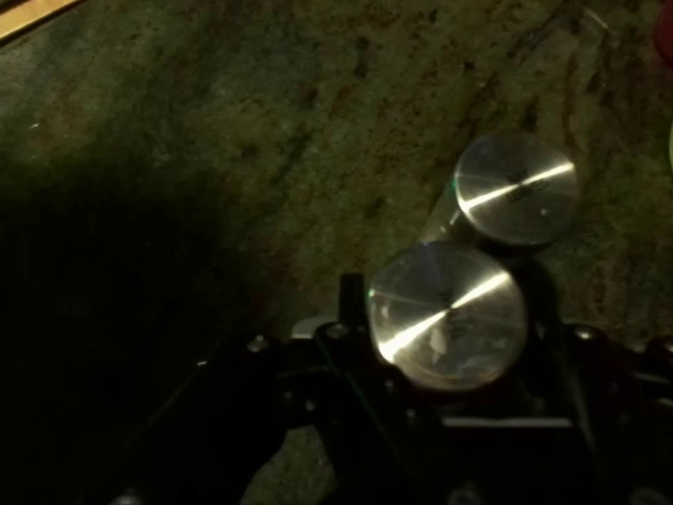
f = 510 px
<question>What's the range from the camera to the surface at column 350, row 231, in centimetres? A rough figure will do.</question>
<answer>approx. 26 centimetres</answer>
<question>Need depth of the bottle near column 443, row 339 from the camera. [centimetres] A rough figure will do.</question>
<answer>approx. 14 centimetres</answer>
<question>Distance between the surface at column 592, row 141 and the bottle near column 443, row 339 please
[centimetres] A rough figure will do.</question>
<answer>approx. 21 centimetres</answer>
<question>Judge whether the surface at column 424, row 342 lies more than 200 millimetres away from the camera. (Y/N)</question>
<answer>N</answer>
